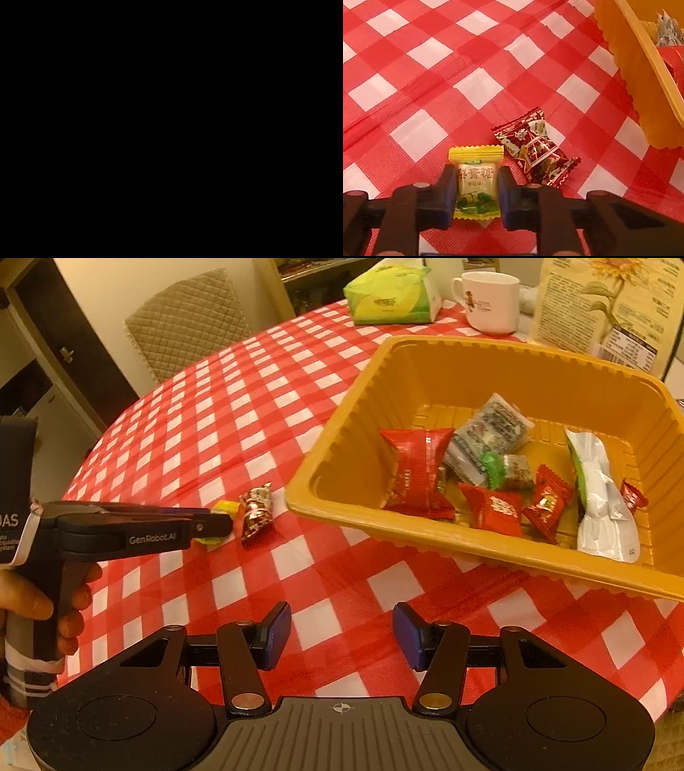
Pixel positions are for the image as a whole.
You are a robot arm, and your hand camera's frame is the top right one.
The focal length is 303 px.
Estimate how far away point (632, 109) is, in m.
0.226
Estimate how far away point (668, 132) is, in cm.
18.2
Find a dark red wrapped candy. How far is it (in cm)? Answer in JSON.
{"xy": [534, 152], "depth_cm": 17.8}
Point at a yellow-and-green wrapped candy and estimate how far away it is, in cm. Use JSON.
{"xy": [475, 180], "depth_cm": 14.5}
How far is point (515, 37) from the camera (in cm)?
25.1
